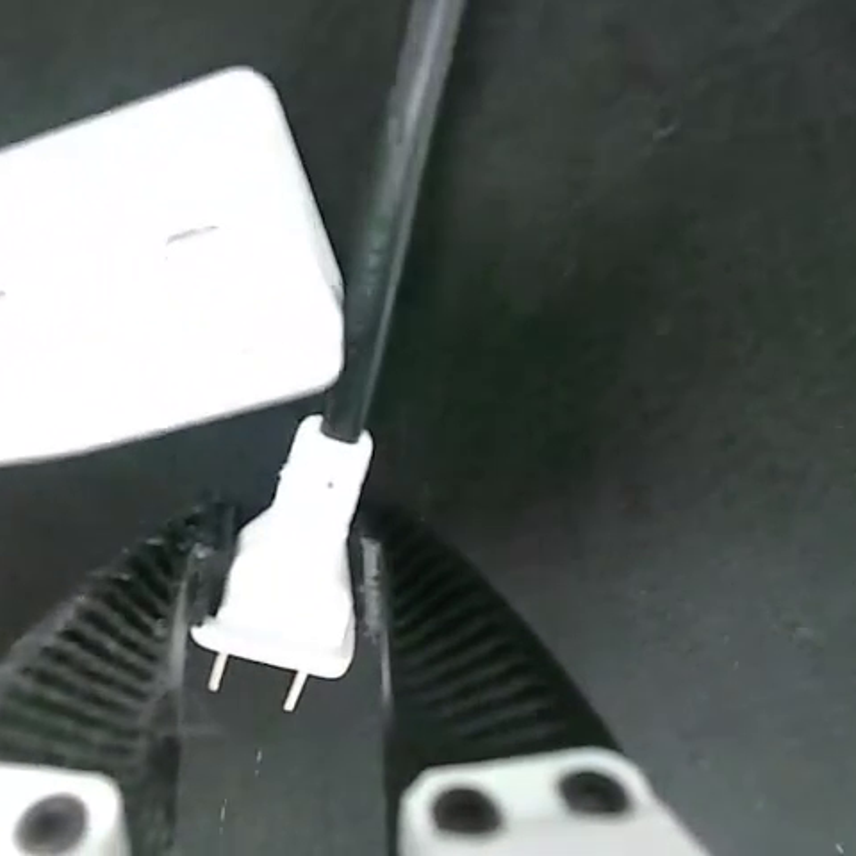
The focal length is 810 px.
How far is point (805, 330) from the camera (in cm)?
10.4
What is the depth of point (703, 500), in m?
0.122
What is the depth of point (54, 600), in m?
0.135
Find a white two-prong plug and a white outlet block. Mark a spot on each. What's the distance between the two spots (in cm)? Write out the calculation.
White two-prong plug: at (293, 578), depth ≈ 11.4 cm
White outlet block: at (90, 286), depth ≈ 9.1 cm
Offset across the image ≈ 4.3 cm
Depth offset = 11.4 - 9.1 = 2.3 cm
Total distance = √(offset across the image² + depth offset²) = √(4.3² + 2.3²) = 4.9 cm
